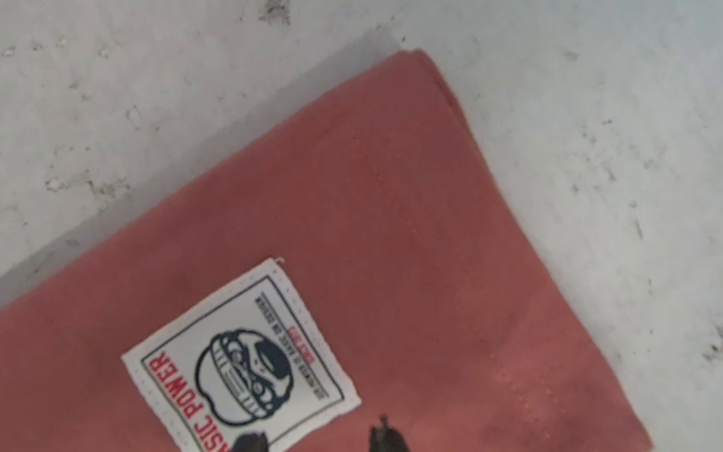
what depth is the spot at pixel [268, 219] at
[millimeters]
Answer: 131 millimeters
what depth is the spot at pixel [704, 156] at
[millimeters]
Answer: 150 millimeters
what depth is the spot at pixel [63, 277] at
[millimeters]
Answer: 125 millimeters
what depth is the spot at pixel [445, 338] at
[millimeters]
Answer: 137 millimeters
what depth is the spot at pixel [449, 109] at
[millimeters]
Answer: 135 millimeters
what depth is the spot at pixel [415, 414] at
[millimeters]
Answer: 137 millimeters
